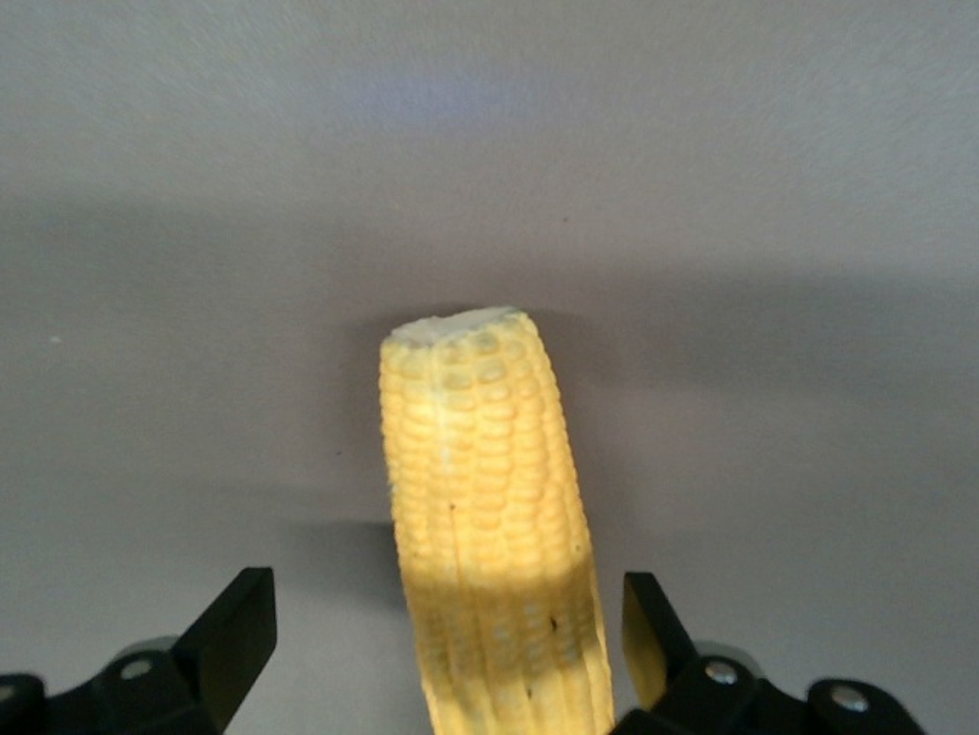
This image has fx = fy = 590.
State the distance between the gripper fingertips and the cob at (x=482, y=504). 5.1 cm away.
